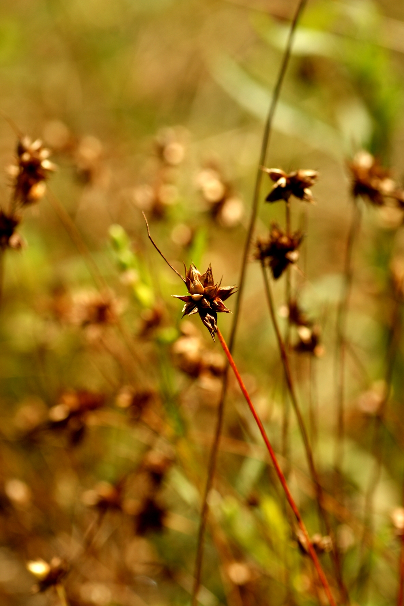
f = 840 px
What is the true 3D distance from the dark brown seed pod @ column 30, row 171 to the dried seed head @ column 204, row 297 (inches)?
1.6
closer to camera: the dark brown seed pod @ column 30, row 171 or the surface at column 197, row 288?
surface at column 197, row 288
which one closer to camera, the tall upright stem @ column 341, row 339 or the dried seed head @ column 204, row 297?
dried seed head
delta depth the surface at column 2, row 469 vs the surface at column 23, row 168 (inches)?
2.2
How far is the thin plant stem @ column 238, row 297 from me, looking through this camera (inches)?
5.2
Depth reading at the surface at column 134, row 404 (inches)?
5.8
